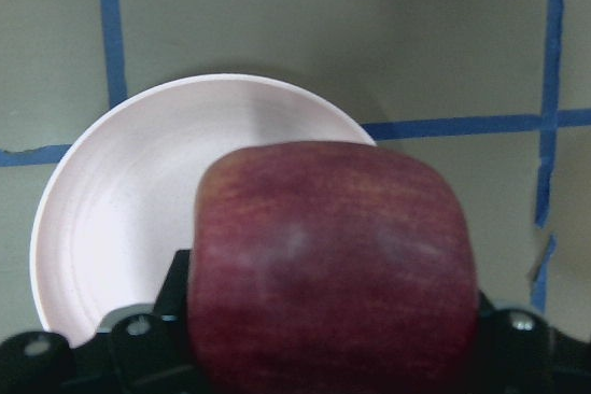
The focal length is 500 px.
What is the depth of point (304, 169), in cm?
12.1
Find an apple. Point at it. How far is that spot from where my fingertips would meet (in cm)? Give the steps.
Where the fingertips would meet: at (311, 272), depth: about 15.9 cm
Apple: at (334, 292), depth: about 10.8 cm
Forward = object depth - fingertip depth = 10.8 - 15.9 = -5.1 cm
Right of the fingertips: about 0.1 cm
Down from the fingertips: about -0.8 cm
Straight-line distance = sqrt(forward^2 + right^2 + down^2) = sqrt((-5.1)^2 + 0.1^2 + (-0.8)^2) = 5.2 cm
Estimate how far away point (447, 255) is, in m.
0.12
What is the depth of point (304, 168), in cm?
12.1
